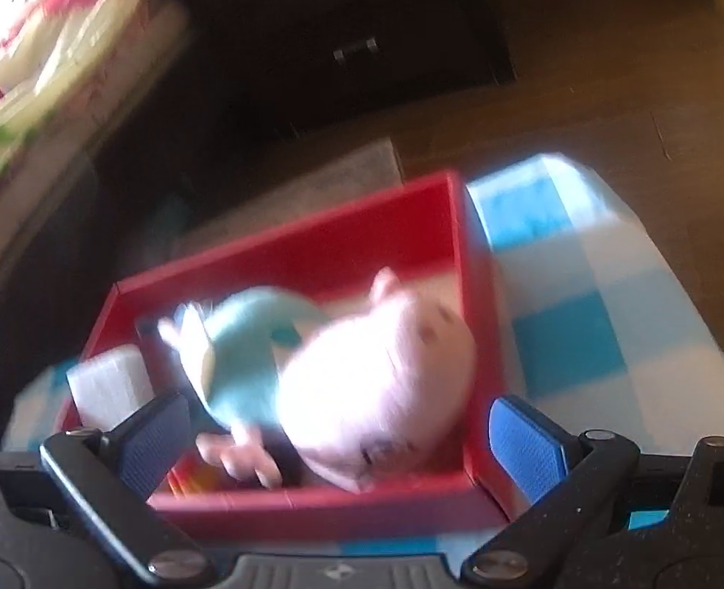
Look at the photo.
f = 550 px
Which is at a greater distance from the camera, pixel x=486, y=214 or the teal dress at x=245, y=357?
(1) the teal dress at x=245, y=357
(2) pixel x=486, y=214
(2) pixel x=486, y=214
Find the distance between pixel x=717, y=291 and the camera.
(1) 0.155 m
(2) 0.351 m
(3) 0.529 m
(4) 0.233 m
(3) 0.529 m
Verify: pixel x=241, y=439 has smaller depth from the camera than pixel x=388, y=385.
(1) No
(2) Yes
(1) No
